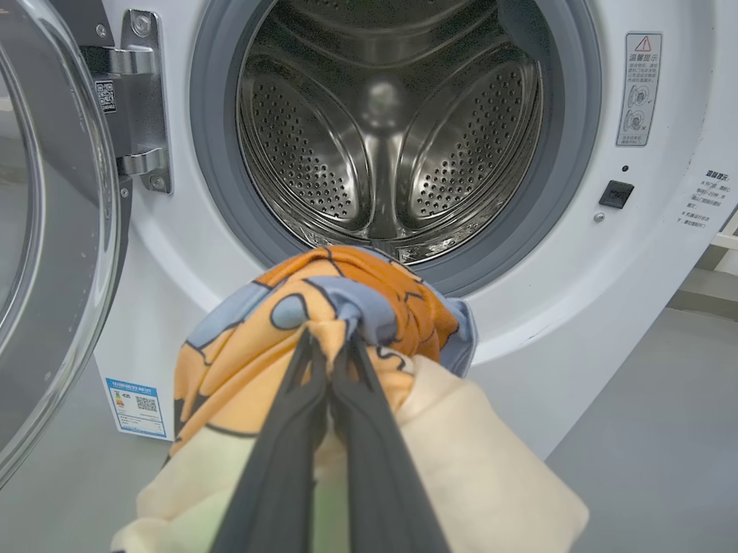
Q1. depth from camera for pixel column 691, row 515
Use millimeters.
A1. Estimated at 587 mm.

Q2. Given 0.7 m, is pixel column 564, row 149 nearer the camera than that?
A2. Yes

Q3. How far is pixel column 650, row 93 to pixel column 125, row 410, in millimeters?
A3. Just about 610 mm.

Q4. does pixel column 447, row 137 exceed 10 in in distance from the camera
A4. Yes

